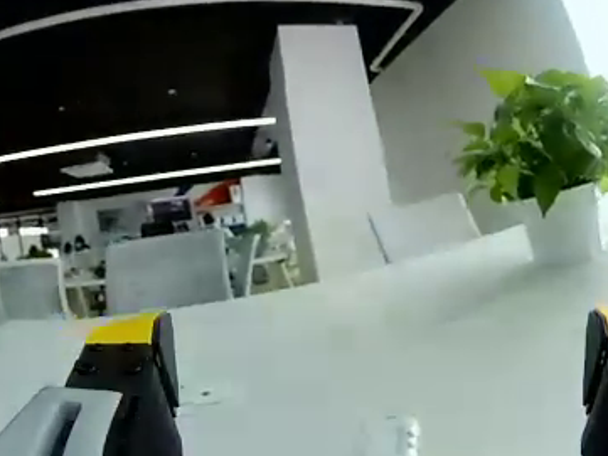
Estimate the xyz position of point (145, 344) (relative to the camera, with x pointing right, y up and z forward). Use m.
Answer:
(-0.047, -0.035, 0.092)

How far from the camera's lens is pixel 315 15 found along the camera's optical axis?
7.948ft

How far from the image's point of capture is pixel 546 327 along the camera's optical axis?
30.5 centimetres

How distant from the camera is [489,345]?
32.2cm

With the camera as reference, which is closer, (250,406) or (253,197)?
(250,406)

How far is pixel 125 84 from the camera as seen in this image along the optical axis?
305.4 cm

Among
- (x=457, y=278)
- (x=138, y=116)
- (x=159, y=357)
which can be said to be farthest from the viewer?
(x=138, y=116)

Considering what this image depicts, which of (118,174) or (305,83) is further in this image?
(118,174)

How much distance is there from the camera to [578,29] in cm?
113.0

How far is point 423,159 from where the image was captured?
2.578 meters

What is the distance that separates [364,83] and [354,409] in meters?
2.690

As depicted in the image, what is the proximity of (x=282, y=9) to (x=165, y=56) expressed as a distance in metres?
1.170

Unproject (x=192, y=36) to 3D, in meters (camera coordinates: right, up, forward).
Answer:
(-0.998, 1.506, 2.534)

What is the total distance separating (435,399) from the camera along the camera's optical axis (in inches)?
10.08

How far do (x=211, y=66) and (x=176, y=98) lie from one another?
698mm

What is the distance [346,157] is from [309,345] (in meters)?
2.219

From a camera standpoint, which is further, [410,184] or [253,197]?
[253,197]

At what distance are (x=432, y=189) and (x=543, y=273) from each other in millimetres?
2156

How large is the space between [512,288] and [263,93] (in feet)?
11.905

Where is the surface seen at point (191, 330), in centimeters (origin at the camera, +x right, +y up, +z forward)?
(-23.1, -21.0, 67.0)

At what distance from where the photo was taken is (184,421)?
0.294m

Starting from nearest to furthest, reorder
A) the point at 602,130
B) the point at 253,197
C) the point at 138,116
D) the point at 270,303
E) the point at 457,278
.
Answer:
the point at 602,130, the point at 457,278, the point at 270,303, the point at 138,116, the point at 253,197

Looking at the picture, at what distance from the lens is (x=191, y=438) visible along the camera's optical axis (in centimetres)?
26.1
